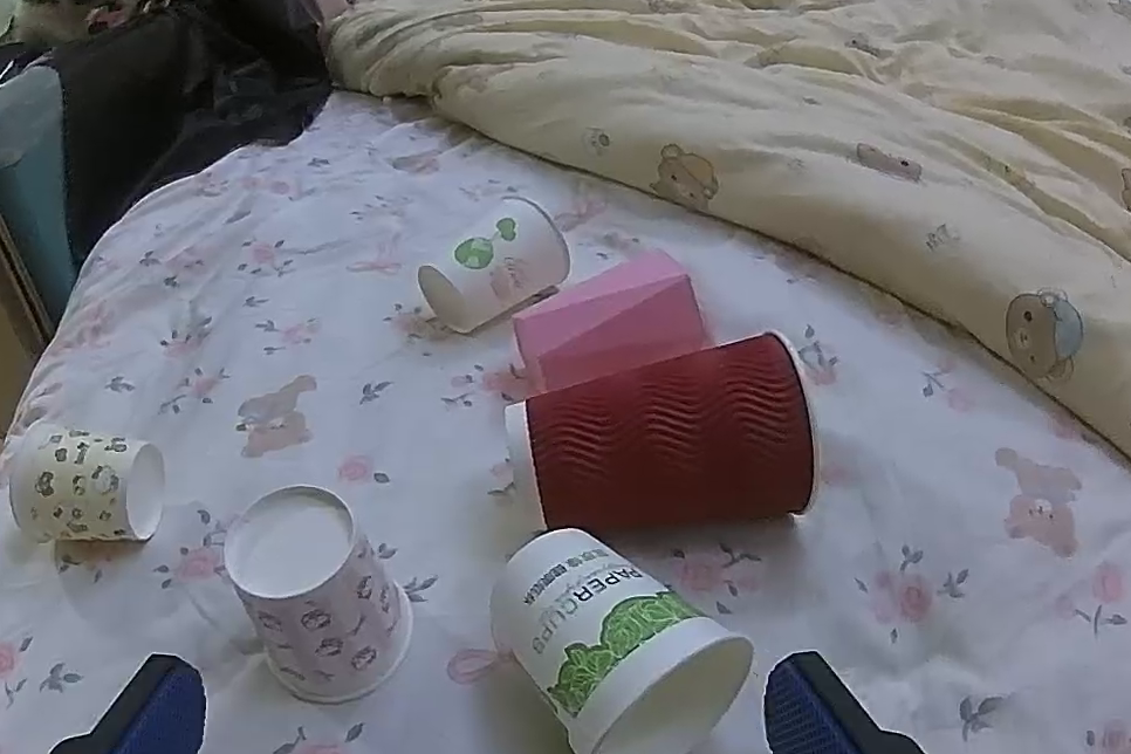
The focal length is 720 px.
<question>If I stand where the camera is, which way do I move my hand to go from the pink-patterned cup at [321, 608] to the red ribbed cup at [666, 432], right or left?</question>
<answer>right</answer>
<question>After the wrist spins the camera half a turn around its viewing axis, where would the yellow animal-print cup at [87, 485] be relative to the green leaf: left or right?</question>
<answer>right</answer>
<question>Suppose an object were set at the exact midpoint of the pink-patterned cup at [321, 608] and the red ribbed cup at [666, 432]. Would it show up right of the pink-patterned cup at [321, 608] in the image?</question>
<answer>yes</answer>
<question>Suppose the lens is sharp at the distance of the pink-patterned cup at [321, 608]. Is the pink faceted cup at [608, 327] blurry from being in front of the focus or behind the focus?</question>
<answer>behind the focus</answer>
<question>If a horizontal line swept up the image from its bottom edge, which would it touch first, the yellow animal-print cup at [87, 485] or the green leaf?</question>
<answer>the yellow animal-print cup</answer>
